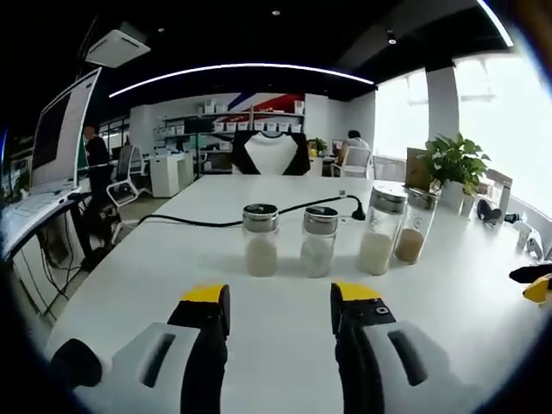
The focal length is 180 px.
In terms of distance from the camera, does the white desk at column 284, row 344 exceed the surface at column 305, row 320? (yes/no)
No.
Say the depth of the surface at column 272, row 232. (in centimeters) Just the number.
22.1
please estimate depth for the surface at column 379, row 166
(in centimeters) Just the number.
155.7
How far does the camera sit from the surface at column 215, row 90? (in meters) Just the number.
4.272
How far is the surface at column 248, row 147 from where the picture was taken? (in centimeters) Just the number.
103.4
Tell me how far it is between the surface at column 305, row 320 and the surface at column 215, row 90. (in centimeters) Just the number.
572.9
